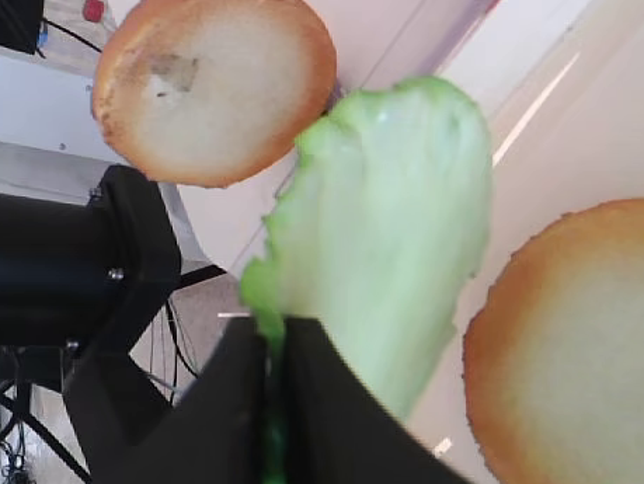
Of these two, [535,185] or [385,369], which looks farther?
[535,185]

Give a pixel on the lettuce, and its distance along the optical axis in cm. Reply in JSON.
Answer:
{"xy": [383, 229], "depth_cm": 14.6}

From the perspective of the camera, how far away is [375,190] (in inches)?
5.69

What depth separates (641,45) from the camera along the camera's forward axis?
0.198m

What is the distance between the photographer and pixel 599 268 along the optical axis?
0.614 feet

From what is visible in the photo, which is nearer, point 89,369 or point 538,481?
point 538,481

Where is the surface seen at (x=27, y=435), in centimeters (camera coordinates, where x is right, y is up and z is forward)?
(-145.8, -95.8, 335.0)

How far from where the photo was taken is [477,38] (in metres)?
0.217

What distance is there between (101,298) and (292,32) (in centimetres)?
23.7

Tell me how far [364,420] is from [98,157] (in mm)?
1009

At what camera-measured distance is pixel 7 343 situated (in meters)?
0.429

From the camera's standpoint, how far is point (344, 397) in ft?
0.295

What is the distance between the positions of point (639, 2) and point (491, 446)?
0.439ft

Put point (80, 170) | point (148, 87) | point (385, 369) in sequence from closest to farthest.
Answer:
point (385, 369)
point (148, 87)
point (80, 170)

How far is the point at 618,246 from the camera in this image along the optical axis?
0.184 meters

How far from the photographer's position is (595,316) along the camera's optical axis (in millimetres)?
187

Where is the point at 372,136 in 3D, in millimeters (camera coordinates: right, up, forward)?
(11, 22, 144)

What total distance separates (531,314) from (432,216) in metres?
0.064
